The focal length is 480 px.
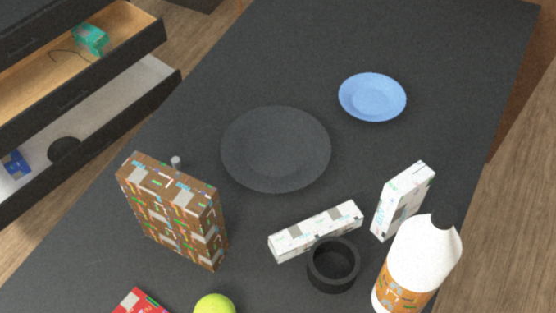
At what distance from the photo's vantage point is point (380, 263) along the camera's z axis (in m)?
0.907

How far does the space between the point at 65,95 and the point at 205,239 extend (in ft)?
3.318

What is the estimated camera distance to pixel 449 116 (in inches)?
44.26

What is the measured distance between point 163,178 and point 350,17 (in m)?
0.812

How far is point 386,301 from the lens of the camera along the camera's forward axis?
2.590 ft

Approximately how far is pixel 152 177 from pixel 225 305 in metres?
0.248

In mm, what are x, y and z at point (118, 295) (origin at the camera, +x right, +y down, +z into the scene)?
(-297, 258, 867)

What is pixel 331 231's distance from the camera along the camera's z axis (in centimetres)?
90.5

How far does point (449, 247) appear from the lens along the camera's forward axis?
0.639 metres

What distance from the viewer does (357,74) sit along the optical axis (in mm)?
1179

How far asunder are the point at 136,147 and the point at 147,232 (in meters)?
0.239

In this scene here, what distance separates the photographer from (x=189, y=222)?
2.477ft

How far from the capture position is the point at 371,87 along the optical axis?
1.175 meters

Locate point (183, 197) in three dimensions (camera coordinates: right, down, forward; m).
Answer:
(-0.148, 0.064, 0.736)

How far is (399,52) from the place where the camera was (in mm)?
1253

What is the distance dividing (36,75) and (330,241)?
133.4cm

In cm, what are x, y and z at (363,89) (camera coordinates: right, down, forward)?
(20.6, -16.0, 117.0)

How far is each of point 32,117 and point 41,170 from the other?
0.309m
